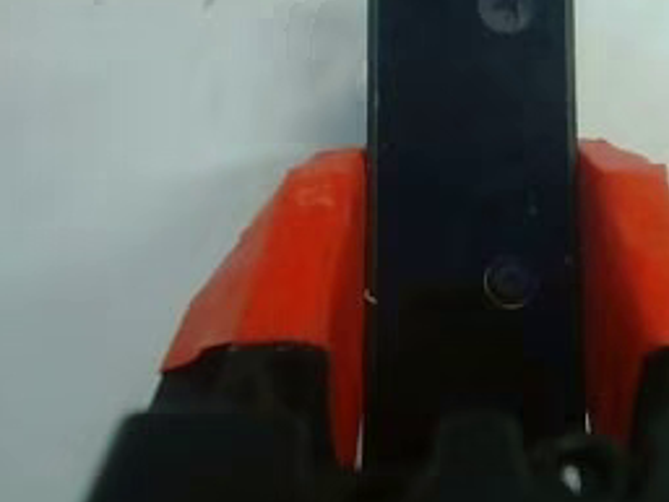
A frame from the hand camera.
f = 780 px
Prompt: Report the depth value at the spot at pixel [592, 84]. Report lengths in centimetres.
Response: 12.8 cm

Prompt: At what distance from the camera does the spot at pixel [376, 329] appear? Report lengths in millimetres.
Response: 108 mm

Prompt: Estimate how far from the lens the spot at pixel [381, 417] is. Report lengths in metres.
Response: 0.107 m

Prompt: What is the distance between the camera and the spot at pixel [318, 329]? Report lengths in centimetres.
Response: 8.0 cm

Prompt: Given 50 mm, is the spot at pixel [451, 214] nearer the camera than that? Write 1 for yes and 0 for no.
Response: 0

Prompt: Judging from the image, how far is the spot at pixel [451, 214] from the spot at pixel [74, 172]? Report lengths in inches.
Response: 2.5 in

